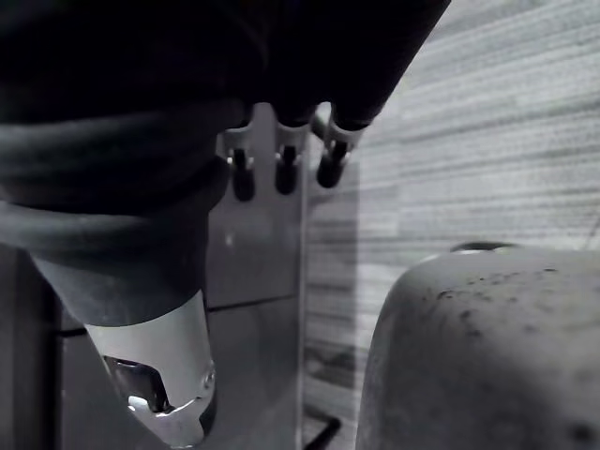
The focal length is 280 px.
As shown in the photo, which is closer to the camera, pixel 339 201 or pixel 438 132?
pixel 438 132

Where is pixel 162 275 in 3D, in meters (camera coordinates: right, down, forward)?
(-0.030, 0.010, 0.065)

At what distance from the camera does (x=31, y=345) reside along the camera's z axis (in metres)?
0.199

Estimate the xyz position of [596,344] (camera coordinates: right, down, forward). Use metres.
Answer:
(0.090, 0.033, 0.082)

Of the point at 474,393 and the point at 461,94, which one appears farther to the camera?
the point at 461,94

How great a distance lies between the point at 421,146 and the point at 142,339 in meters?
0.644

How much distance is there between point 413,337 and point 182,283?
89 mm

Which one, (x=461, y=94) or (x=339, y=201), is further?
(x=339, y=201)

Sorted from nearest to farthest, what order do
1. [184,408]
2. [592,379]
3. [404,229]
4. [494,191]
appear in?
[592,379]
[184,408]
[494,191]
[404,229]

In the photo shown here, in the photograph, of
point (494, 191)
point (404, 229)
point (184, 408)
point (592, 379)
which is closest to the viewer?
point (592, 379)

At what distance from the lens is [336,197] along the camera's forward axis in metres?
0.717

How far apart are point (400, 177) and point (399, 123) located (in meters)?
0.121

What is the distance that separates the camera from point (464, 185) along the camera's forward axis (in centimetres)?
54.8

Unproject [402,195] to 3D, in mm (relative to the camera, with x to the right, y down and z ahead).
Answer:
(236, -83, 617)

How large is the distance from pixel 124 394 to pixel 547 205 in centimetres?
62.6

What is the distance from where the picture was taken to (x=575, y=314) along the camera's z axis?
97 mm

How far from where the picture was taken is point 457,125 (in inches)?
22.04

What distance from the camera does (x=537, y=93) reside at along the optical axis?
1.606 ft

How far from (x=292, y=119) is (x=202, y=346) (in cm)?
9.8

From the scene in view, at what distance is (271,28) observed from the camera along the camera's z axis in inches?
2.21

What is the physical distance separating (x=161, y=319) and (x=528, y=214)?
0.610m

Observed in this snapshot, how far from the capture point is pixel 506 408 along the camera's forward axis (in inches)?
2.93

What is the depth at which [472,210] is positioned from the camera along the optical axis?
0.537 metres
